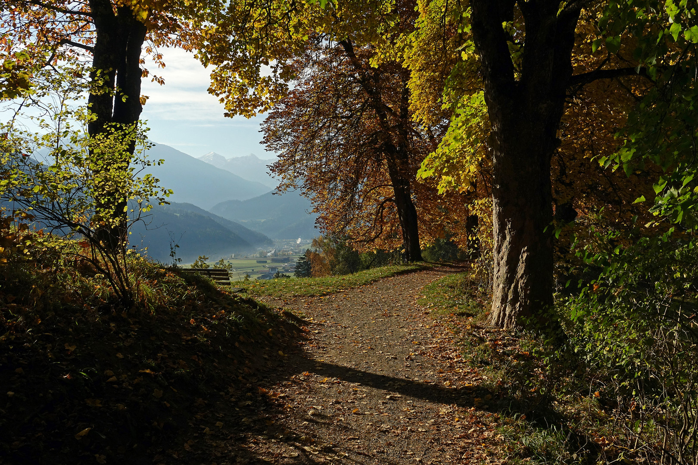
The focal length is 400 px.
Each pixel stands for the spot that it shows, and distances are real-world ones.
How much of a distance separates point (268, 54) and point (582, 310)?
768cm

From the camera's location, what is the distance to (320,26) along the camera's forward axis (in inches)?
344

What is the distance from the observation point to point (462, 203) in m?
17.2

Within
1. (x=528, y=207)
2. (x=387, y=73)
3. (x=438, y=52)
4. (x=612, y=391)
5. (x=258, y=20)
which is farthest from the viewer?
(x=387, y=73)

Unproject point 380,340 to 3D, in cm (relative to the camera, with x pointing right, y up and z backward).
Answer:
(61, -210, -777)

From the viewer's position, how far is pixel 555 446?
4012mm

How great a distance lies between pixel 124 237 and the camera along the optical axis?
18.8ft

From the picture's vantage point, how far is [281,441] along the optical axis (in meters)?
4.12

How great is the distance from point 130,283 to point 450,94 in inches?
261

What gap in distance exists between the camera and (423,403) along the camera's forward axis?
5.16m

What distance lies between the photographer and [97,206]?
5316 millimetres

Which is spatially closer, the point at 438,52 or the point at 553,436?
the point at 553,436

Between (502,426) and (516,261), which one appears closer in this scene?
(502,426)

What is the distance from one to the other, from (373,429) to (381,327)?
13.7 ft

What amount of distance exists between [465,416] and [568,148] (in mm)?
7459

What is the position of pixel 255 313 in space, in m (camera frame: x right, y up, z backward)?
(-1.87, -1.62, -8.02)

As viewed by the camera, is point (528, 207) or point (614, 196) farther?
point (614, 196)

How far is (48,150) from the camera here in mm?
4812

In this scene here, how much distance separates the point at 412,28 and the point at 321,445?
45.6ft

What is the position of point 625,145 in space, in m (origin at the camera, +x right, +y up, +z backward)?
(2.34, 0.74, -3.39)

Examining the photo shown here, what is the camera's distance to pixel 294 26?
8.73 m

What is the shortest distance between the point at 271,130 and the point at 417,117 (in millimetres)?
7204

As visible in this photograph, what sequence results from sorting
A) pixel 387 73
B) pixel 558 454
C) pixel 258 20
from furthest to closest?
pixel 387 73
pixel 258 20
pixel 558 454
